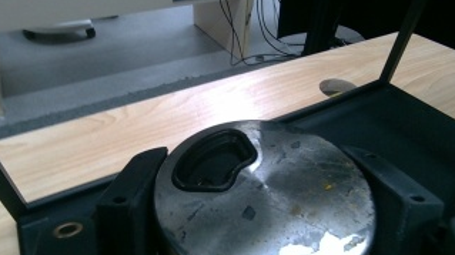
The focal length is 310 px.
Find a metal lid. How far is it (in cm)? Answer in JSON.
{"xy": [266, 218], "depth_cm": 7.3}
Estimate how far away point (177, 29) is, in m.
2.15
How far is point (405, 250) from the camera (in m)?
0.07
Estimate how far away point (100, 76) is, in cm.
164.8
